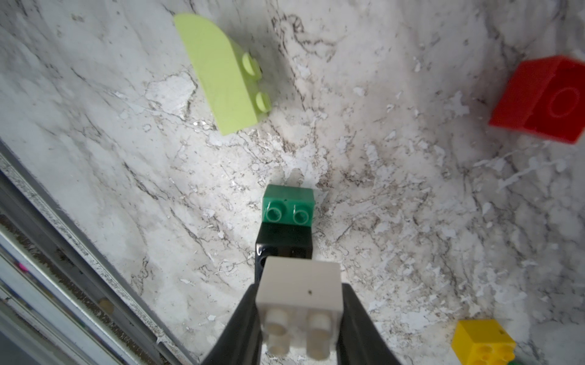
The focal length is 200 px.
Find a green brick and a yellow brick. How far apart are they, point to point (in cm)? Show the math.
Green brick: pixel (288, 205), depth ≈ 12.2 cm
Yellow brick: pixel (481, 344), depth ≈ 16.1 cm
Offset across the image ≈ 18.5 cm
Depth offset = 16.1 - 12.2 = 3.9 cm
Total distance = sqrt(offset across the image^2 + depth offset^2) = sqrt(18.5^2 + 3.9^2) = 18.9 cm
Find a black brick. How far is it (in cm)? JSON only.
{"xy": [285, 248], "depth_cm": 11.3}
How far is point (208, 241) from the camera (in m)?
0.158
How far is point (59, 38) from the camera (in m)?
0.114
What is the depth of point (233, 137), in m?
0.130
